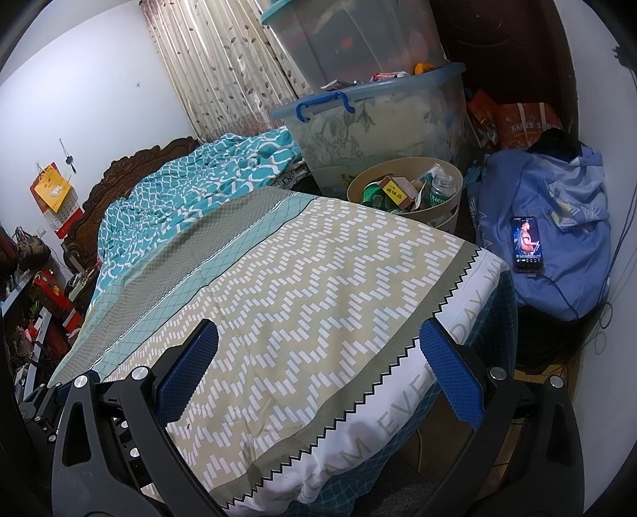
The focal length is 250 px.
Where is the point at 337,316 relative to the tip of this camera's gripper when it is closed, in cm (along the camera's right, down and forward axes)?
(1.7, 2.0, 9.7)

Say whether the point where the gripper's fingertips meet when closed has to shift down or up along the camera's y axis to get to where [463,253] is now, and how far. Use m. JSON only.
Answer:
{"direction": "up", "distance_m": 0.039}

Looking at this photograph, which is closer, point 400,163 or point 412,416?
point 412,416

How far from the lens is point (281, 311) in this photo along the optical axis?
0.856 ft

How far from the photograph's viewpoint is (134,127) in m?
1.663

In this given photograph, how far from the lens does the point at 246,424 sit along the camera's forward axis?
16.8cm

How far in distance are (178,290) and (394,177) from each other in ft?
1.403

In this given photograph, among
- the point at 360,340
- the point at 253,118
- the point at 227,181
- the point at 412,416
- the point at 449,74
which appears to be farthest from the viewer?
the point at 253,118

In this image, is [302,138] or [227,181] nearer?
[302,138]

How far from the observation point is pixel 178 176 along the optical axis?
178.6cm

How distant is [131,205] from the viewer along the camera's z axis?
1.565 m

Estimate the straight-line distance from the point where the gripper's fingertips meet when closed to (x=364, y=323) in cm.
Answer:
9.6

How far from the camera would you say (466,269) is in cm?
20.7

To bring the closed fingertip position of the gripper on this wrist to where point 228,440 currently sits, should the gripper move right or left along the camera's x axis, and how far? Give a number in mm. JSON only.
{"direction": "left", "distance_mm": 78}

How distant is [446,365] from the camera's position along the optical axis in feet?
0.269

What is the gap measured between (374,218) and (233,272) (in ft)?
0.718

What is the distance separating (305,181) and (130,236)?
113.9cm

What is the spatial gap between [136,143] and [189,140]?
586mm

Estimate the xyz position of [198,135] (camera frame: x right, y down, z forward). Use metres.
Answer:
(-1.264, -1.273, 2.151)

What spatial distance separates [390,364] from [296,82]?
147.5cm

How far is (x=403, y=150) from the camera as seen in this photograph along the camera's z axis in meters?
0.468

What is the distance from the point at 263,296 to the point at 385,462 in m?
0.225

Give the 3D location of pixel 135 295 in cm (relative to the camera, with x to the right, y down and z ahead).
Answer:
(-43.7, 9.5, 46.4)

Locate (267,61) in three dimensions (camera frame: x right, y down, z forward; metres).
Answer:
(-0.304, -1.170, 1.117)

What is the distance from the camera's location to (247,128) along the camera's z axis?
1.665 meters

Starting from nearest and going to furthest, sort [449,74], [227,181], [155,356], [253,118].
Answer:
[155,356] → [449,74] → [227,181] → [253,118]

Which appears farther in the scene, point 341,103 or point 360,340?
point 341,103
